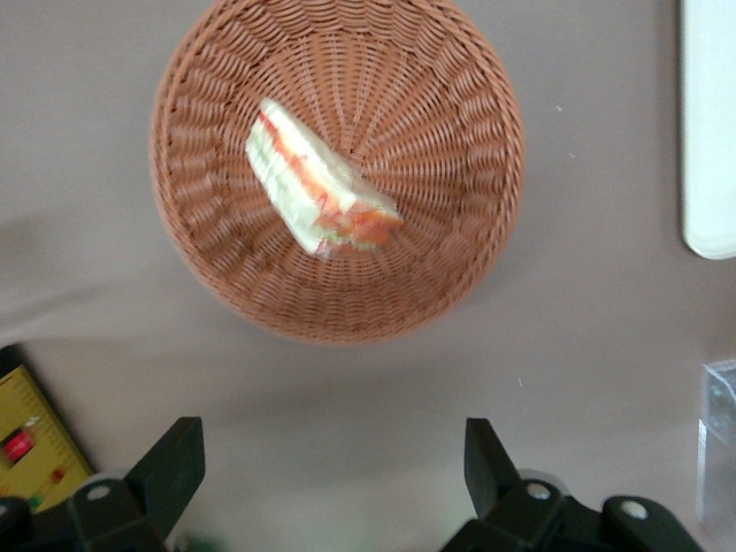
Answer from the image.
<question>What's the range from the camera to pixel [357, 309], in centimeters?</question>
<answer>41</answer>
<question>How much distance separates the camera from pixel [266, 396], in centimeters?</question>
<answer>49</answer>
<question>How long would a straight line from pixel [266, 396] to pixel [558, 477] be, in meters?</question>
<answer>0.36</answer>
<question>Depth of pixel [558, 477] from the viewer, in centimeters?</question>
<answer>53</answer>
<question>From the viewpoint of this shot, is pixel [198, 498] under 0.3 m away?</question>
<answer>no</answer>
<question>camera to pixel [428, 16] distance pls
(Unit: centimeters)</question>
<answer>32</answer>
